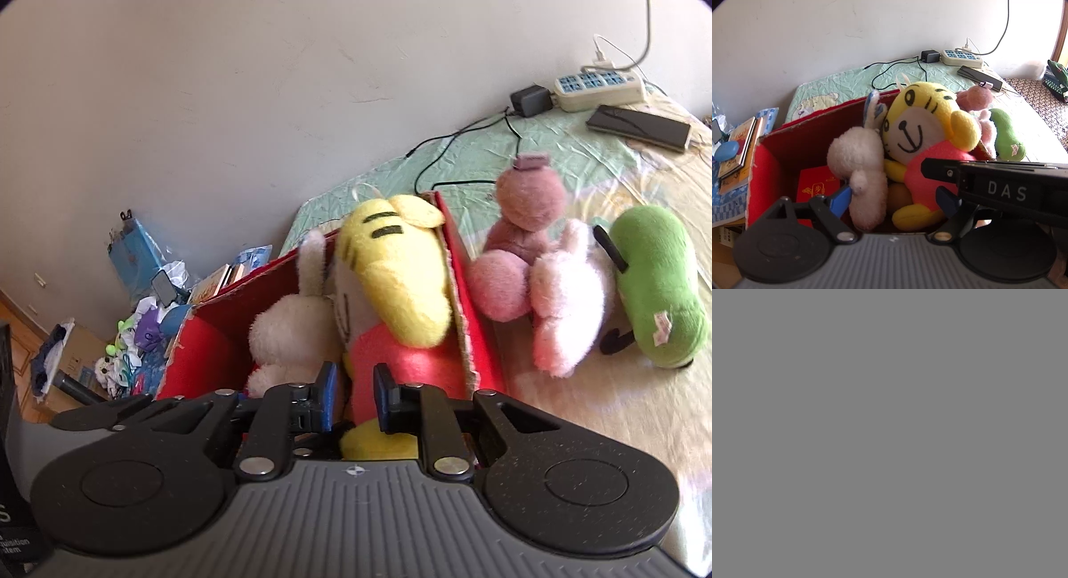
The pink plush located at [547, 275] is how far from the camera?
About 6.1 inches.

The surface at [556, 170] is how far from the camera?
About 13.6 inches.

The surface at [305, 131] is how far from the camera?
About 23.4 inches.

